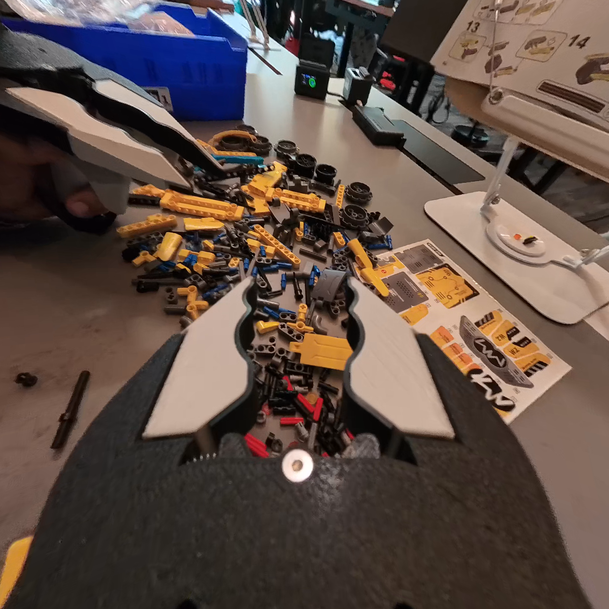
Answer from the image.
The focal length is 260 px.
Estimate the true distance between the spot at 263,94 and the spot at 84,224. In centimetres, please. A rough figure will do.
51 centimetres

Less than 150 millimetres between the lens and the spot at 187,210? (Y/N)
N

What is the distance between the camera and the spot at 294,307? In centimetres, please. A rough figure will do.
24 centimetres

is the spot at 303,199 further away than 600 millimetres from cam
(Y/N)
N

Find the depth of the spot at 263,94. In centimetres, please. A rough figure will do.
56 centimetres

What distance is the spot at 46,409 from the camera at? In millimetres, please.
161 millimetres

